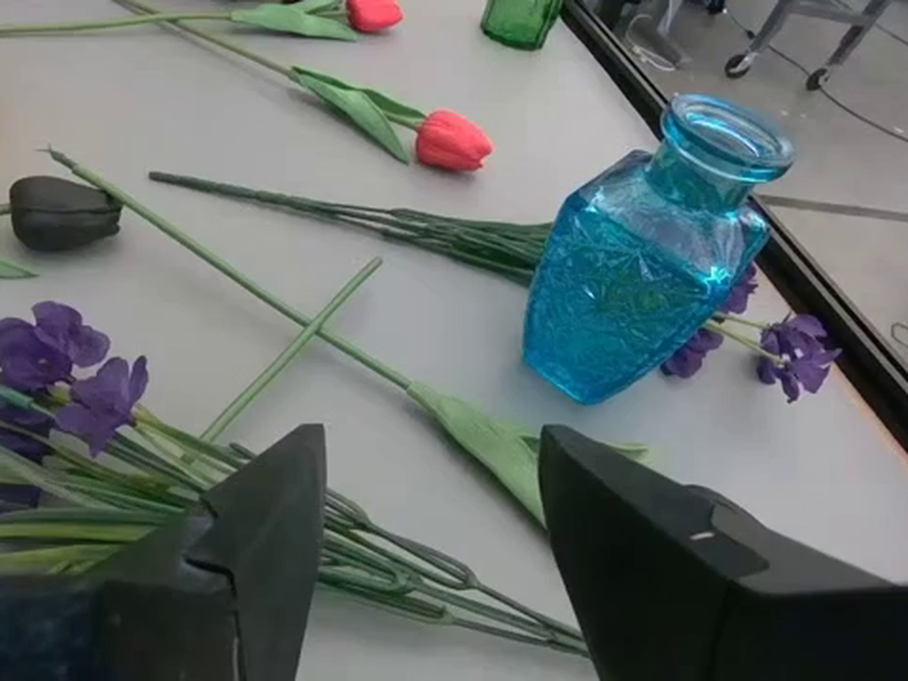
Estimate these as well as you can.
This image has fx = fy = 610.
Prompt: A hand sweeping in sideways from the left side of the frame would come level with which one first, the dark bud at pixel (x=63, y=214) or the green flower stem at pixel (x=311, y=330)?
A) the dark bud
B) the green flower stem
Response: A)

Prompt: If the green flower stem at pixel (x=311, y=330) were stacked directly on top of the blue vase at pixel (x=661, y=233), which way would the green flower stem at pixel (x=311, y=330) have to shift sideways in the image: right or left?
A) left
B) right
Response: B)

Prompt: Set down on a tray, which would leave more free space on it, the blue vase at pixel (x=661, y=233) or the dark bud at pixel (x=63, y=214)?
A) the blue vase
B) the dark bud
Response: B)

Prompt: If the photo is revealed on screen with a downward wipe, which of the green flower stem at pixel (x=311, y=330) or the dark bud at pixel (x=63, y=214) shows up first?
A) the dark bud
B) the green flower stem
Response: A)

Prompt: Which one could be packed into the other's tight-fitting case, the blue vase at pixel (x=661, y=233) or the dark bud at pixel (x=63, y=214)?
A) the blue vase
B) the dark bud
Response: B)

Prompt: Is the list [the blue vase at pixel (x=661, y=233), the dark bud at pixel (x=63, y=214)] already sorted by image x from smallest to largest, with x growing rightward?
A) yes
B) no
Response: B)

